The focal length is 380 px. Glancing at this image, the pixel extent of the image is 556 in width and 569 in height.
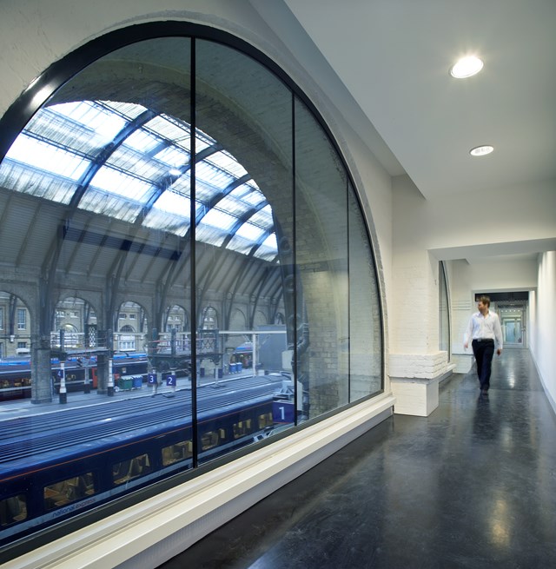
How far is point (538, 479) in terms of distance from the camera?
3.28 m

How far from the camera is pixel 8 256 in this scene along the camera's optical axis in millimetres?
3727

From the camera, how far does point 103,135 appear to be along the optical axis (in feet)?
14.8

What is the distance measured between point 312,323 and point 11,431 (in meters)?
4.34

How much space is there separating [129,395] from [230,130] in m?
6.51

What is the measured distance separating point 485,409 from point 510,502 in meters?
3.56

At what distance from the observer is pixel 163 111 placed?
4094 mm

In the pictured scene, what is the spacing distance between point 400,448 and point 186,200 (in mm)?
3346

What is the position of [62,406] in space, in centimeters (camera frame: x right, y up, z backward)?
(-341, -193, -610)

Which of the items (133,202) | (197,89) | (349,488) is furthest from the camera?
(133,202)

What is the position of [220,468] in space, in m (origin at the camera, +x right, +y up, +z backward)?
(-0.38, -1.21, -2.52)

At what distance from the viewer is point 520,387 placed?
8.16 metres

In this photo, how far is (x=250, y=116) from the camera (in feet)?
15.1

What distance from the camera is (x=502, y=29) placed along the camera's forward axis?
8.50 ft

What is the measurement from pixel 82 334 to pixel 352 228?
13.2 ft

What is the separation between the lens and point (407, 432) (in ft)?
15.6

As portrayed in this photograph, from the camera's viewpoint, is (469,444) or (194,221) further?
(469,444)

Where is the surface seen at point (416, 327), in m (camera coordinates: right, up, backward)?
(2.10, -0.65, -5.84)

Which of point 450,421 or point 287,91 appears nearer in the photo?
point 287,91

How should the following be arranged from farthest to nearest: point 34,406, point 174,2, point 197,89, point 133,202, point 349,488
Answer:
point 133,202 → point 34,406 → point 197,89 → point 349,488 → point 174,2

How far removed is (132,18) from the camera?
6.75ft

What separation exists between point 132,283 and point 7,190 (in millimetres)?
3700
